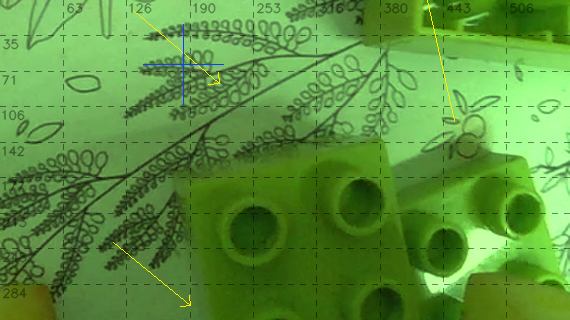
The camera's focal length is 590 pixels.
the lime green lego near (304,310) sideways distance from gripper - Right 0.7 centimeters
